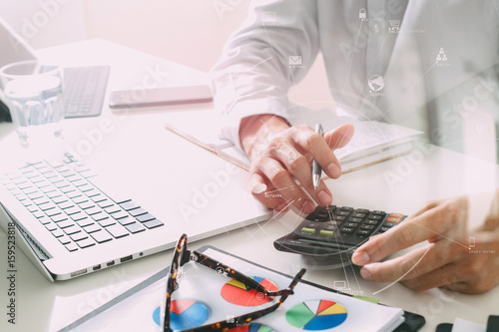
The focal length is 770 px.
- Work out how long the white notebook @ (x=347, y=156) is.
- 28.7 centimetres
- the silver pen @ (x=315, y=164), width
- 0.8 centimetres
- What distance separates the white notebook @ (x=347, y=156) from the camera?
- 87.7 centimetres
